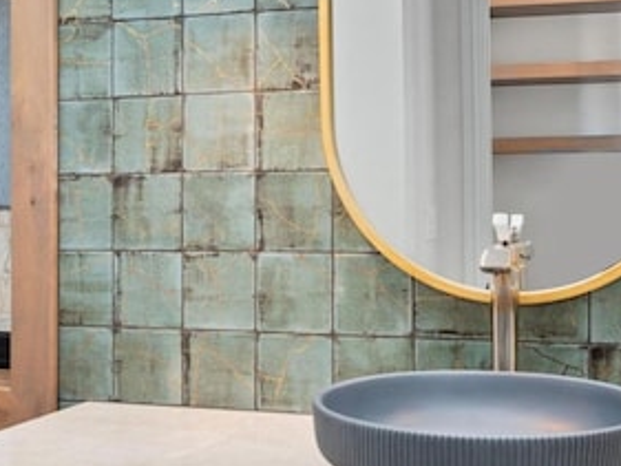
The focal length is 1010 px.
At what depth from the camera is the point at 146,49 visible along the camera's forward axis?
1.61 meters

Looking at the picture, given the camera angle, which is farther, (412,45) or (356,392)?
(412,45)

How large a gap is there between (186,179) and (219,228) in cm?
9

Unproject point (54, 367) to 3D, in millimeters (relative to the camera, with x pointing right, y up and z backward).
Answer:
(-415, -219, -1648)

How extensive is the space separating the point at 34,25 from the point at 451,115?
70 cm

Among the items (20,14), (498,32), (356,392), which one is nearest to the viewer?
(356,392)

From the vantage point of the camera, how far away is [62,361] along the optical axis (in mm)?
1659

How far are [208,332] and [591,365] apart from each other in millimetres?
580

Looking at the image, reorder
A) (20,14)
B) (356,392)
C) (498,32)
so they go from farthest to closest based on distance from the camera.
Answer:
1. (20,14)
2. (498,32)
3. (356,392)

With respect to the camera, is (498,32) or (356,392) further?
(498,32)

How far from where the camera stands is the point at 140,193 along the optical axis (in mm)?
1616

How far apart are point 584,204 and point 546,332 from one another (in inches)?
7.4

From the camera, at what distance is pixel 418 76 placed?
147 cm

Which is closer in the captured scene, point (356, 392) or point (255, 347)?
point (356, 392)

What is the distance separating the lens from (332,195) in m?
1.51

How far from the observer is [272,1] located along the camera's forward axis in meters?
1.55

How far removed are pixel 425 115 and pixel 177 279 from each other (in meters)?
0.47

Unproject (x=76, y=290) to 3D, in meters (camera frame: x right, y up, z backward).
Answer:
(-0.38, -0.09, -1.65)

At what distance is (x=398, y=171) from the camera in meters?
1.48

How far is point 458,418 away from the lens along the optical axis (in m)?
1.22

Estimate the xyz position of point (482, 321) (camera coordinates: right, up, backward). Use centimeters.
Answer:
(25, -13, -145)

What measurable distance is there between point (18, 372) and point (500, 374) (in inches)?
32.5

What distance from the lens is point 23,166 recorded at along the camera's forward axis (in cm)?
167
